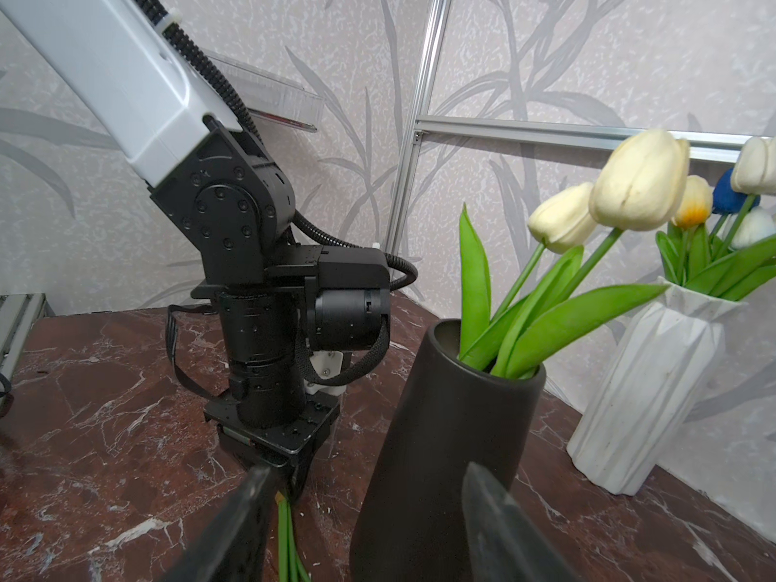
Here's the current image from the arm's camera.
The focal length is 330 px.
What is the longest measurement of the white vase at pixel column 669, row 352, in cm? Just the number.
23.7
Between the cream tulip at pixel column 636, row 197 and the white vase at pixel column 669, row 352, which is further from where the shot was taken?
white vase
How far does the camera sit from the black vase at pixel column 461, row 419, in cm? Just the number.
17.7
